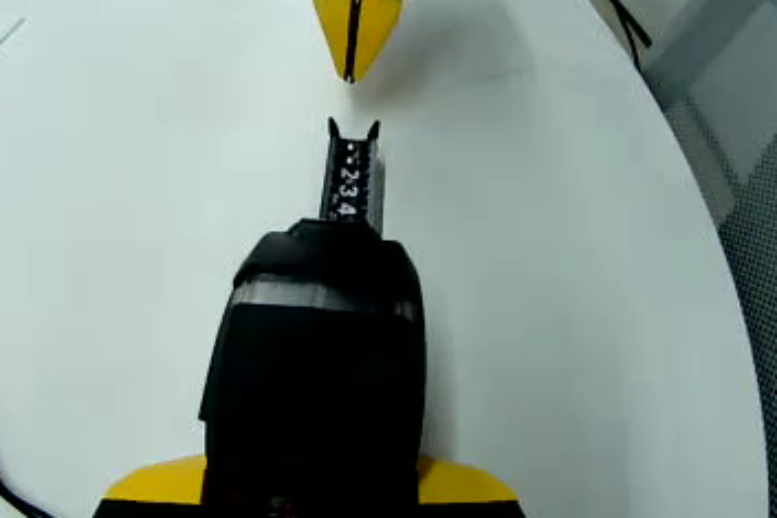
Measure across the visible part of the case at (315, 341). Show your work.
Physical size ≈ 4.3 cm
Opposite edges: (218, 331), (426, 353)
Apparent size = sqrt((426 - 218)^2 + (353 - 331)^2) = 209 px
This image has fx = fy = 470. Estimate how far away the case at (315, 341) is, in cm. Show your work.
Distance from the camera = focal length * physical size / apparent size = 470 * 4.3 / 209 = 9.7 cm
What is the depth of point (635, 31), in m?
1.79
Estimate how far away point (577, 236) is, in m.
0.20
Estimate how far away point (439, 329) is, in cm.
17.8
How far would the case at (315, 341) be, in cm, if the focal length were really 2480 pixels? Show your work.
Distance from the camera = focal length * physical size / apparent size = 2480 * 4.3 / 209 = 51.0 cm
